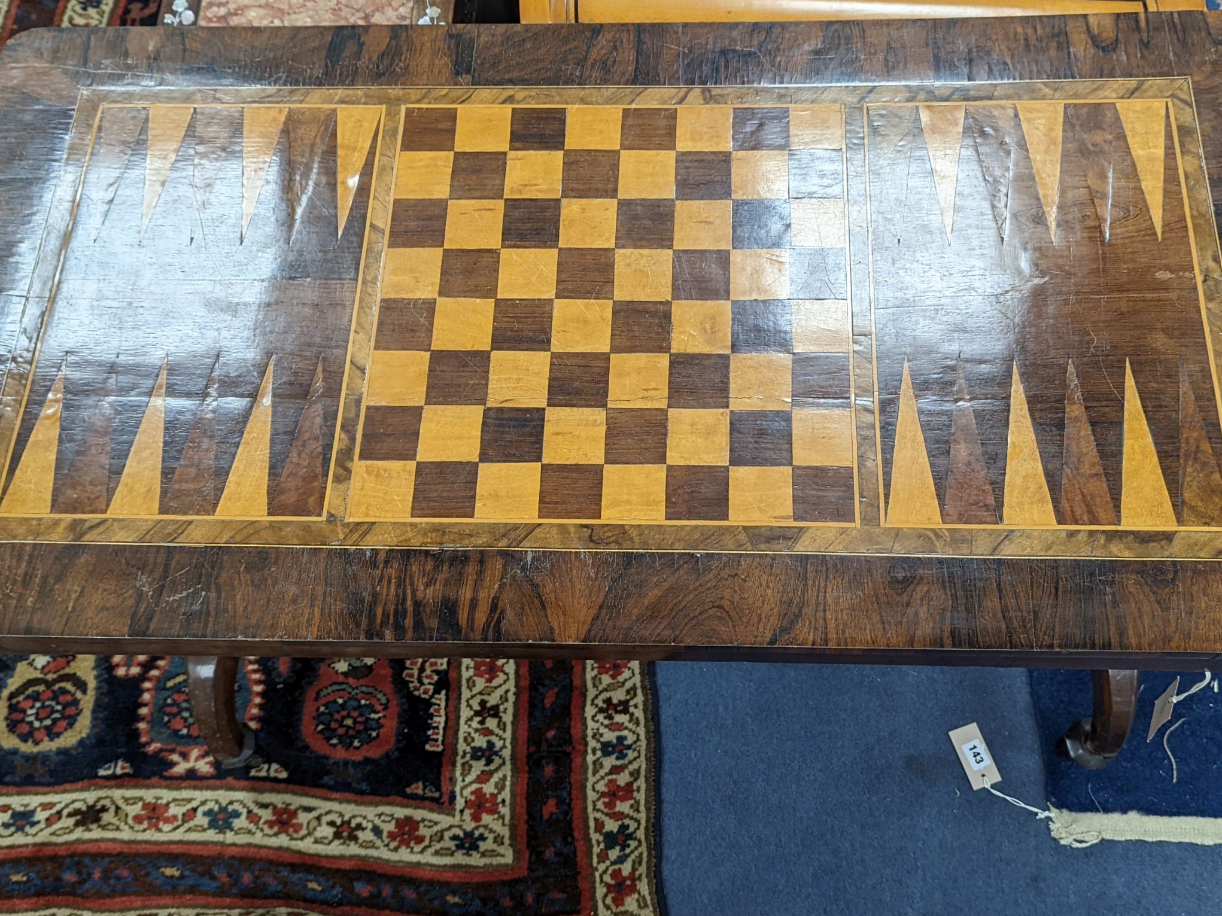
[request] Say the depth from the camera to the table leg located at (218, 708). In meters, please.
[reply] 1.168 meters.
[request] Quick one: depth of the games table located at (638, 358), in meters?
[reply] 0.962 meters.
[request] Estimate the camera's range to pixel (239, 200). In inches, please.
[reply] 40.6 inches.
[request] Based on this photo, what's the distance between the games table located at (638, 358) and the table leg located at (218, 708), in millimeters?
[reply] 553 millimeters.
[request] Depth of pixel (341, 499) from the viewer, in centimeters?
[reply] 92.8 centimeters.
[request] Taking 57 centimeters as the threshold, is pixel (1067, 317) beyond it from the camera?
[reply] Yep.
